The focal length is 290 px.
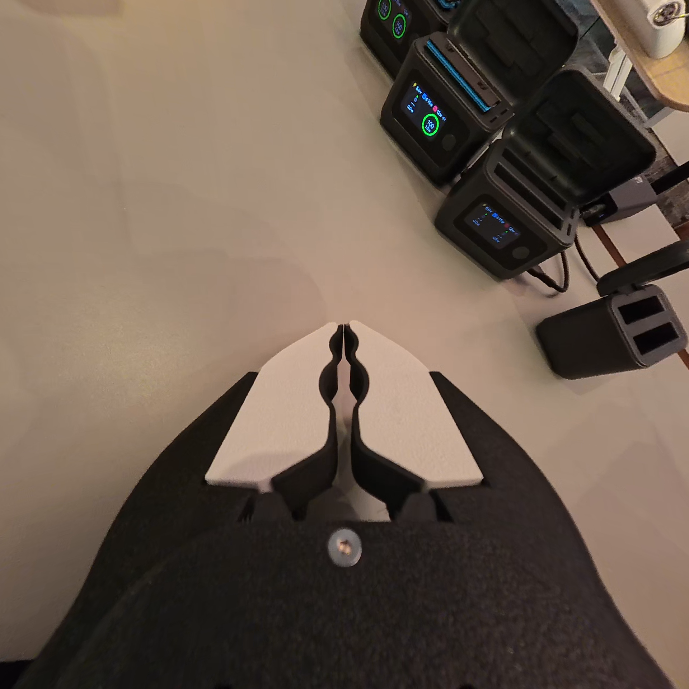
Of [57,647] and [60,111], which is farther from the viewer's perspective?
[60,111]

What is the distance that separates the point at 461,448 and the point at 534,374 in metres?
0.172

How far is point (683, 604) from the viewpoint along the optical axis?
0.639ft

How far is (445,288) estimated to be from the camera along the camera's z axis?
0.651ft

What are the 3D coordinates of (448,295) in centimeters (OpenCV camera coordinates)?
(7.1, -3.3, 19.7)

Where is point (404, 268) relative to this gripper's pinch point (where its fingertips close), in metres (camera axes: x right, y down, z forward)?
(0.039, -0.041, 0.046)

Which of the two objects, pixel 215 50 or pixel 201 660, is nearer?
pixel 201 660

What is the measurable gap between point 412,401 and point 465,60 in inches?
9.23

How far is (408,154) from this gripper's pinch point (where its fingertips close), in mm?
166

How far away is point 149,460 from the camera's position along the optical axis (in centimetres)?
11.4

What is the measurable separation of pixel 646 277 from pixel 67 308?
282mm

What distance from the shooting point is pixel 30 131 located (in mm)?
132

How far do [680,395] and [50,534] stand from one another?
17.48 inches

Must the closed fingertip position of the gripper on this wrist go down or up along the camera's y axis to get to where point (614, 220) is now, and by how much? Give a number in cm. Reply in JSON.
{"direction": "up", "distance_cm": 12.5}

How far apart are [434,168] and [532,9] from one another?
95 mm

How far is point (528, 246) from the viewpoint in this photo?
0.613ft

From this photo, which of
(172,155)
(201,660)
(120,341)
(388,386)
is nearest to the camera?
(201,660)

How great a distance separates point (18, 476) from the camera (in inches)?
3.94

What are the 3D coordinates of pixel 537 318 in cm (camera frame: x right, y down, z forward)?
(14.9, -2.0, 22.4)

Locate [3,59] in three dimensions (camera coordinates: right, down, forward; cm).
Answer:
(-16.0, -13.4, 13.6)

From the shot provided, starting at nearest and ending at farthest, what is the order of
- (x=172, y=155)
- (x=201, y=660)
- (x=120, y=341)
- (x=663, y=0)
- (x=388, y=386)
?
(x=201, y=660)
(x=388, y=386)
(x=120, y=341)
(x=172, y=155)
(x=663, y=0)

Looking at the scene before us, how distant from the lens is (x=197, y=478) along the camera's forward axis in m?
0.064

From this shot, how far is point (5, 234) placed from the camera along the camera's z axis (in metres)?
0.118

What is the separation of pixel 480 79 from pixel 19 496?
304mm

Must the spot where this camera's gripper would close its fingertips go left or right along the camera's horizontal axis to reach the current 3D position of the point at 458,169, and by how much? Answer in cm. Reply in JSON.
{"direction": "right", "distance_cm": 8.3}

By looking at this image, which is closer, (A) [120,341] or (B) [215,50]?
(A) [120,341]

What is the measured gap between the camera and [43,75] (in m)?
0.141
